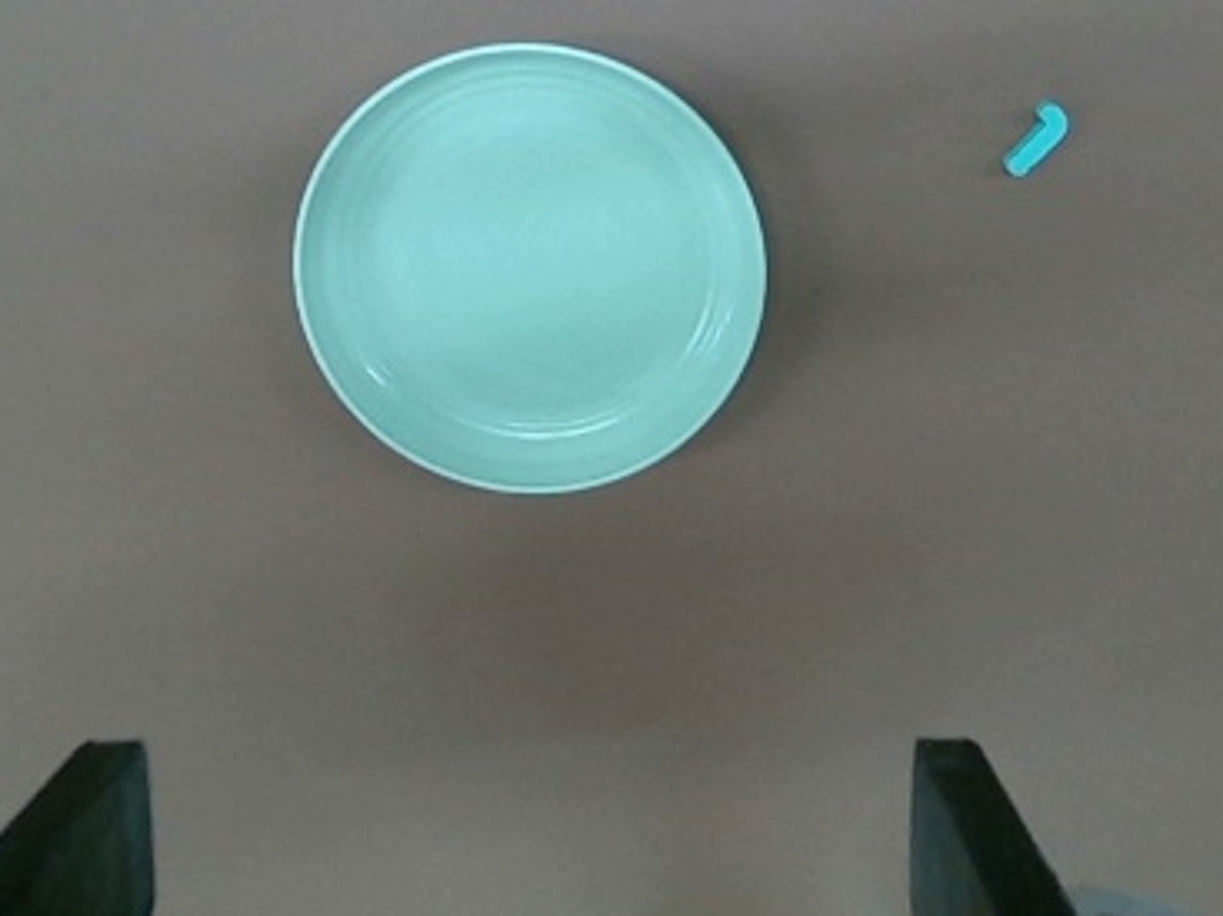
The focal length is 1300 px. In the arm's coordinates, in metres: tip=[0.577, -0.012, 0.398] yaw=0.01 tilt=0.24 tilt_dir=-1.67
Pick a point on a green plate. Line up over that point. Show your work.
Green plate: pixel (528, 234)
Going straight down, the gripper lands at: (615, 121)
Offset right in the picture ≈ -0.038 m
Offset up in the picture ≈ -0.049 m
Picture right, in the arm's axes = (cos(yaw), sin(yaw)) = (cos(0.01), sin(0.01)) = (1.000, 0.010)
Picture up, in the arm's axes = (-sin(yaw), cos(yaw)) = (-0.010, 1.000)
Move = offset right × picture right + offset up × picture up = -0.038 × (1.000, 0.010) + (-0.049) × (-0.010, 1.000) = (-0.038, -0.049) m
New position = tip + move = (0.577, -0.012) + (-0.038, -0.049) = (0.539, -0.061) m
Length of the move = √((-0.038)² + (-0.049)²) = 0.062 m
Already lined up (within 0.02 m)? 0.062 ≥ 0.02, so no
